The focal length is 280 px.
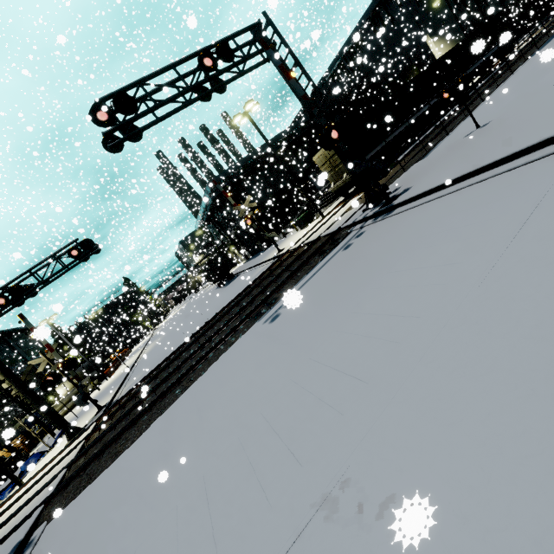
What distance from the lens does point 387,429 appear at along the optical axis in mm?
3199

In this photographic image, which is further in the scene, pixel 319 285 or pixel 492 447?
pixel 319 285

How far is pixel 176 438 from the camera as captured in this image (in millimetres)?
6988

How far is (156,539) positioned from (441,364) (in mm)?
5043

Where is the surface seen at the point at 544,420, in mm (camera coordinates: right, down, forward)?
(2227, 1191, 2303)

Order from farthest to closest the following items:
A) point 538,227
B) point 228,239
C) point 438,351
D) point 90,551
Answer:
point 228,239
point 90,551
point 538,227
point 438,351

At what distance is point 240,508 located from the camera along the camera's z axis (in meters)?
3.71

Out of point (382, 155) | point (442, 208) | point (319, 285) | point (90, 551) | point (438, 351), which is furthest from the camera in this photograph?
point (382, 155)

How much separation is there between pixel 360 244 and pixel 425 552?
29.0 feet

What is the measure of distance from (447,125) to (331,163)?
740 cm

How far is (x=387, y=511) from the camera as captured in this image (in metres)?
2.53

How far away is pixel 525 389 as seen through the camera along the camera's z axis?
8.49 ft

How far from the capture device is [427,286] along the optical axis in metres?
5.05

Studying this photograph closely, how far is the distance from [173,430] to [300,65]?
14118 mm

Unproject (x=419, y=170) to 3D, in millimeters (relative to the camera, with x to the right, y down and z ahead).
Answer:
(6358, -4734, 12367)

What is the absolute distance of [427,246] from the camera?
637 cm

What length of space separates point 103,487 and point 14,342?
49108mm

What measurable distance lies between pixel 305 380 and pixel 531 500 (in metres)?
3.47

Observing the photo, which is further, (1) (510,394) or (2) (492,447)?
(1) (510,394)

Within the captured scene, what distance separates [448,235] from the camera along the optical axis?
6.11 meters

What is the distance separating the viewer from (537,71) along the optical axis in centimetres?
1451

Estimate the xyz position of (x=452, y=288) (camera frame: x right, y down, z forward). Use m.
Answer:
(2.86, 0.19, 4.53)

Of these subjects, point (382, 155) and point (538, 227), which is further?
point (382, 155)
